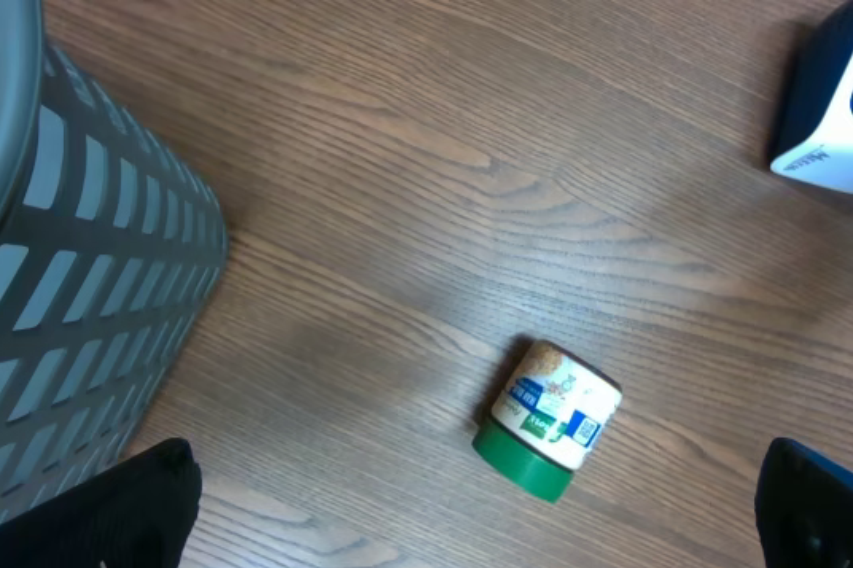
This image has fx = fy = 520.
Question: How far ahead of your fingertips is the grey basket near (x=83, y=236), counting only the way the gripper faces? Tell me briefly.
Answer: Roughly 2.9 inches.

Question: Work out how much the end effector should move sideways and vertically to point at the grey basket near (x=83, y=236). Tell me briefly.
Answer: Jog 4.3 inches to the left and 0.7 inches up.

